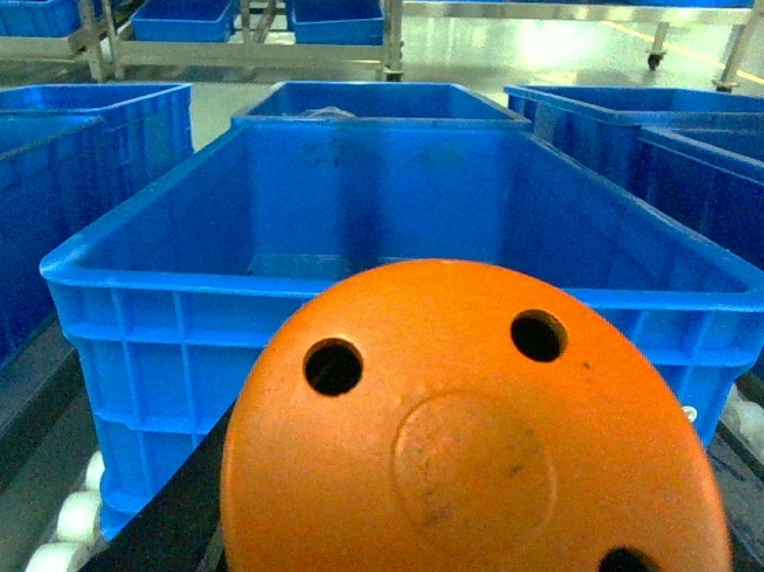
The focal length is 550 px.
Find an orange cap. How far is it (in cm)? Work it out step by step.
Position in the image: (445, 415)
Endpoints: (233, 416), (685, 416)
Size in the image = 685 - 233 = 452 px
Real size ≈ 5.8 cm
Distance from the camera = focal length * real size / size in the image = 550 * 5.8 / 452 = 7.1 cm
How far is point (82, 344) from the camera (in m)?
0.251
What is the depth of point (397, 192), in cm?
63.4
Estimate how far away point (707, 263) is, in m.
0.270
